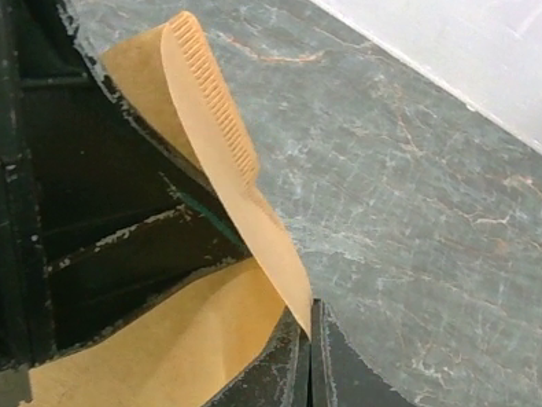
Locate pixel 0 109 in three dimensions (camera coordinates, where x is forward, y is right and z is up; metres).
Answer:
(0.107, -0.046, 0.016)

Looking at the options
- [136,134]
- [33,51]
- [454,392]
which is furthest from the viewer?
[454,392]

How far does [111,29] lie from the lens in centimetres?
68.1

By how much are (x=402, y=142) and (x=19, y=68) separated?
565 mm

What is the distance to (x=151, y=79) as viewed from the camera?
149 mm

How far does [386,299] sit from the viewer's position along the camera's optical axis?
0.558 metres

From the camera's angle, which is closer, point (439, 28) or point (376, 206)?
point (376, 206)

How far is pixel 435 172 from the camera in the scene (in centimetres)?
63.5

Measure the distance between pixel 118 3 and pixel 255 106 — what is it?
203 mm

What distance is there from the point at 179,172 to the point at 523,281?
519 mm

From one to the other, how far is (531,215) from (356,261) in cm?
21.0

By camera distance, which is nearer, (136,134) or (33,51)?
(33,51)

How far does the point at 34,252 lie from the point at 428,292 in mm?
494

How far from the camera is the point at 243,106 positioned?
0.650 metres

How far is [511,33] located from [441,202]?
18.6 cm

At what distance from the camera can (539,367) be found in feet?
1.769

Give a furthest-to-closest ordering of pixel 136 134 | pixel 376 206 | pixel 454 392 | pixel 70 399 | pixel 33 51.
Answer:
1. pixel 376 206
2. pixel 454 392
3. pixel 70 399
4. pixel 136 134
5. pixel 33 51

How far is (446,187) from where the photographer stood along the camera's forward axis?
2.057ft

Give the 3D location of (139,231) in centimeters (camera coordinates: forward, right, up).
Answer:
(15.3, -3.3, -0.7)

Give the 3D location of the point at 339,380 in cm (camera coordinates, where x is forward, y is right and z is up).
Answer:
(9.2, 1.1, -2.8)

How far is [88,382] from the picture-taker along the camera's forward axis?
17.2cm

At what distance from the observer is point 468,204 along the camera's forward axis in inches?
24.41

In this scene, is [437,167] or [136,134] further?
[437,167]
